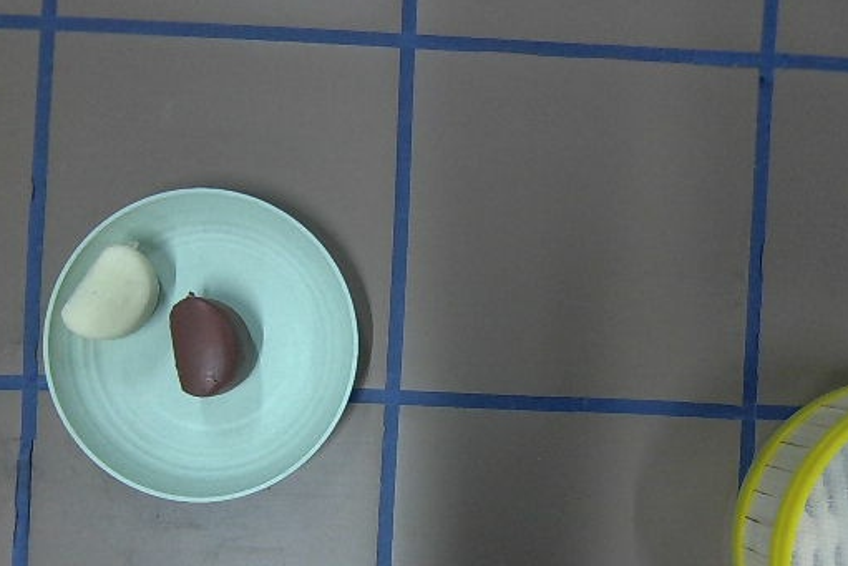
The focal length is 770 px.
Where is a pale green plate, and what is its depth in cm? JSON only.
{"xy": [226, 246], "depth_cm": 51.6}
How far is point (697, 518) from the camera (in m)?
0.521
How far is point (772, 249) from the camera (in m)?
0.525
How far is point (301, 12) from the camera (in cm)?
52.3
